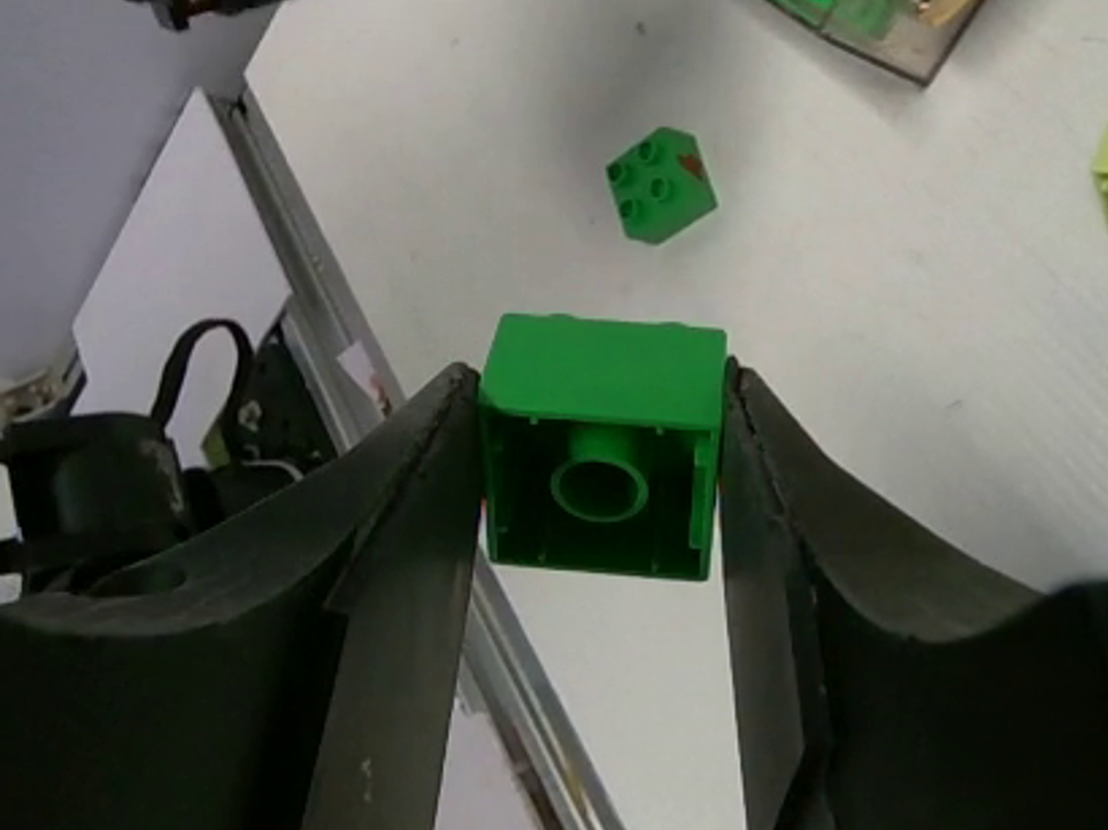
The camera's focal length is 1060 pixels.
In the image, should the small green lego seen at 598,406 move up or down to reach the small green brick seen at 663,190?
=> Up
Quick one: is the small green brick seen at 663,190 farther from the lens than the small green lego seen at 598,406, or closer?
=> Farther
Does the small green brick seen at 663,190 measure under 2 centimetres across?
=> No
